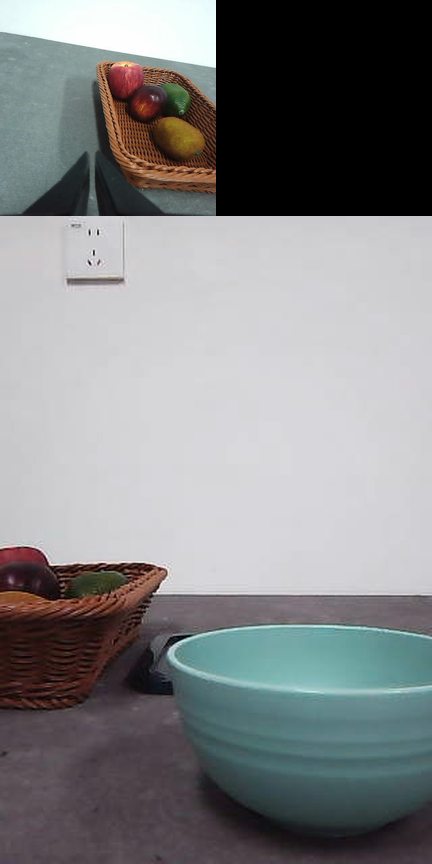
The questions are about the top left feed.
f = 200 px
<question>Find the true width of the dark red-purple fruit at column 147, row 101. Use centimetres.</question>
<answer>About 6.8 cm across.</answer>
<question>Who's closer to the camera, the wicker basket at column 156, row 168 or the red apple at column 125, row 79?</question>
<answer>Should be the wicker basket.</answer>
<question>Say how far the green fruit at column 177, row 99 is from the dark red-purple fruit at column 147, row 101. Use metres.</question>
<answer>0.062 m or so.</answer>
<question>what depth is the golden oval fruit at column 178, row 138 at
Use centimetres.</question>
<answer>The golden oval fruit at column 178, row 138 sits about 26.7 cm away.</answer>
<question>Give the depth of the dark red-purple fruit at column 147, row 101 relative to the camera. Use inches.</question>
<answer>12.9 in or so.</answer>
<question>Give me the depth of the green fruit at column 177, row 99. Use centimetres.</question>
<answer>I'd estimate 35.3 cm.</answer>
